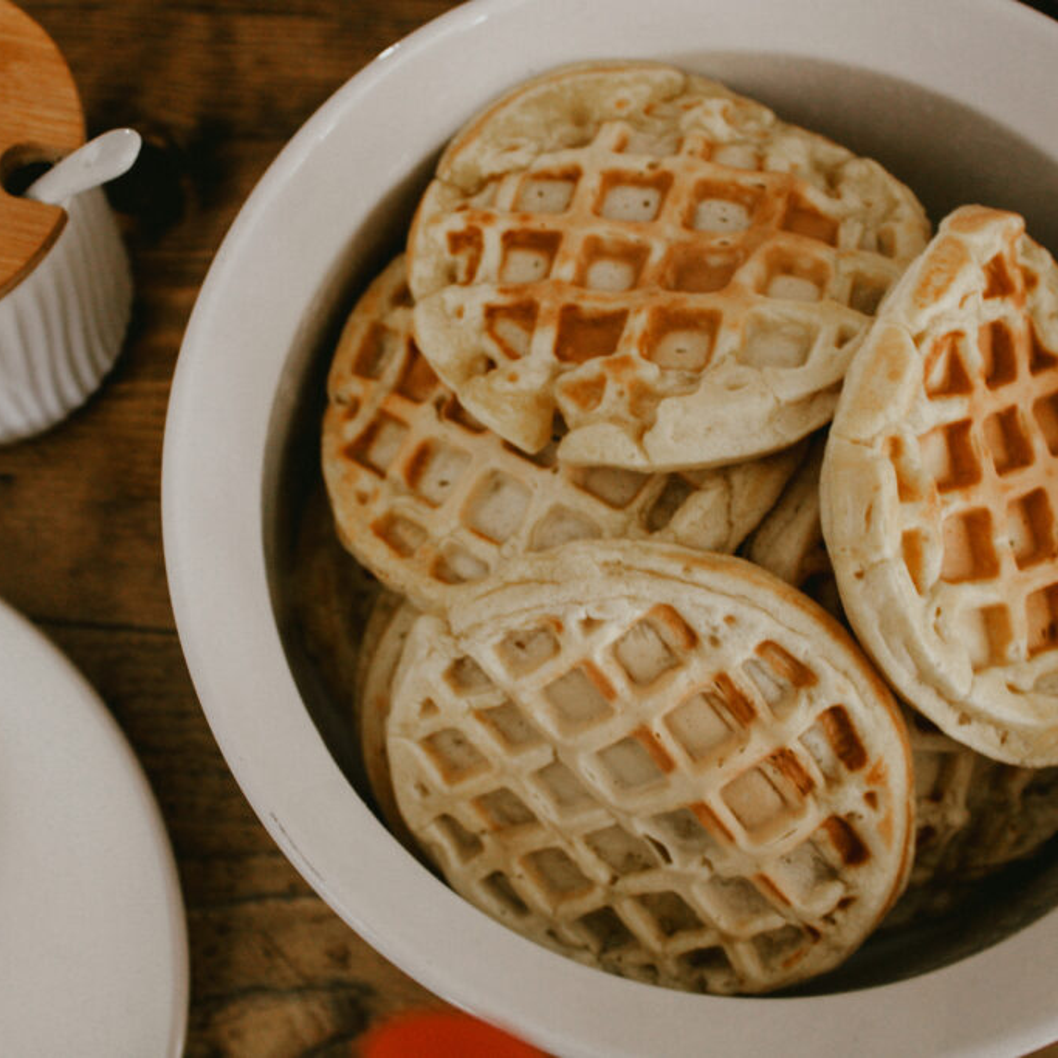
Determine whether the waffle at (654,766) is wider than 220 millimetres. no
Give me the range from the camera to the white spoon at (87,168). (in mm) 354
